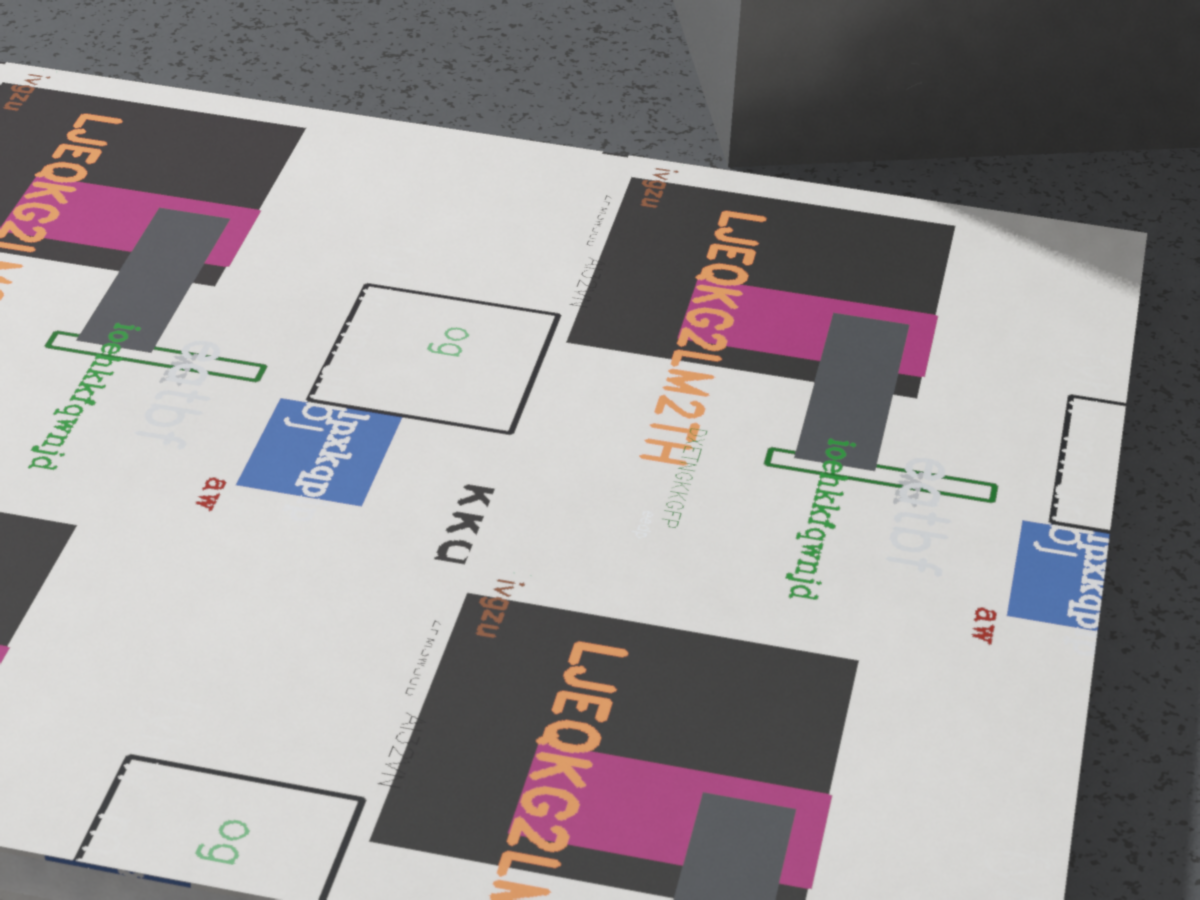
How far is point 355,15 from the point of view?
1.714 ft

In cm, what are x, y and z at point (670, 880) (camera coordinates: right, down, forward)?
(0.8, 5.0, 34.3)

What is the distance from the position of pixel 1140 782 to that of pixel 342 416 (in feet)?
0.397

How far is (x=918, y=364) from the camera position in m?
0.427

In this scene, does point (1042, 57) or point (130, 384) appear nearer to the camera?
point (130, 384)

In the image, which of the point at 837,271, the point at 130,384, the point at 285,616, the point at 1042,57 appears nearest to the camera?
the point at 285,616

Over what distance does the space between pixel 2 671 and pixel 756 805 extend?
0.096 meters

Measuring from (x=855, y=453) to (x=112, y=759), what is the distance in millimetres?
115

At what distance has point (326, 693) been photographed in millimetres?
366

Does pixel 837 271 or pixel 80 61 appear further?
pixel 80 61

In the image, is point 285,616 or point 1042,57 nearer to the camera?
point 285,616

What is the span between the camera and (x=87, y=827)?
0.346 m

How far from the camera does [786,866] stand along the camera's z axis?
1.134 ft

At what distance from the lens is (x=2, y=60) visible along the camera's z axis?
505 millimetres

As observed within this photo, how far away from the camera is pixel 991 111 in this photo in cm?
48.8

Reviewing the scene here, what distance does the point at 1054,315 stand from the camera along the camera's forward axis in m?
0.439

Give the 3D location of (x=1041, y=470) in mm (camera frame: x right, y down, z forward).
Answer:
(61, 3, 408)

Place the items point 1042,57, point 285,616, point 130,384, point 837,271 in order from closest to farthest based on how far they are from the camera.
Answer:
point 285,616 < point 130,384 < point 837,271 < point 1042,57

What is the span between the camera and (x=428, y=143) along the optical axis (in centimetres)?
47.0

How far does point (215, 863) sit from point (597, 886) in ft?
0.146

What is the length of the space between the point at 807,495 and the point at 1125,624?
0.046 metres

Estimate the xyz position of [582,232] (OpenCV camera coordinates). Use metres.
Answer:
(-0.003, -0.033, 0.451)
